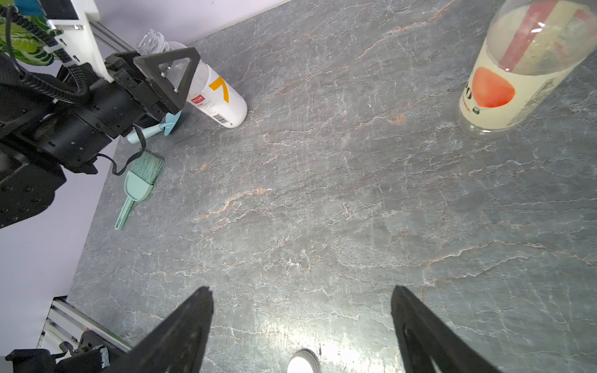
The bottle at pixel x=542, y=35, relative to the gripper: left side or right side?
right
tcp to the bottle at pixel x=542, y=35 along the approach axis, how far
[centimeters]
10 cm
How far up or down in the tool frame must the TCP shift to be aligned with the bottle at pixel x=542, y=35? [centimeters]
11 cm up
